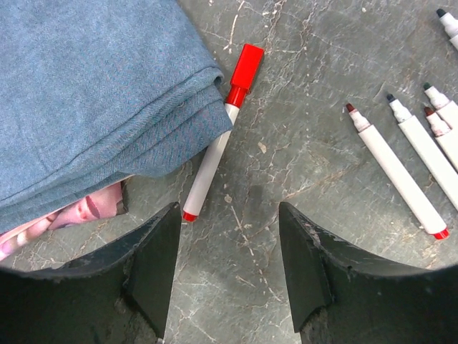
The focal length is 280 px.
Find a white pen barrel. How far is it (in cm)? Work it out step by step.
Location: (428, 216)
Edges: (367, 129), (439, 232)
Apparent size = √((439 − 367)² + (232 − 129)²) = 126 px
Real size ≈ 6.6 cm
Depth = focal length × real size / apparent size = 280 × 6.6 / 126 = 14.7 cm
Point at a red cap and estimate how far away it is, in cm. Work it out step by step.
Location: (250, 59)
Edges: (232, 105), (255, 47)
Apparent size = √((255 − 232)² + (105 − 47)²) = 62 px
Real size ≈ 3.3 cm
Depth = focal length × real size / apparent size = 280 × 3.3 / 62 = 14.9 cm
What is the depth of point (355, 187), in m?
0.158
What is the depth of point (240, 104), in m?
0.157
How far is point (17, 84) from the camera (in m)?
0.140
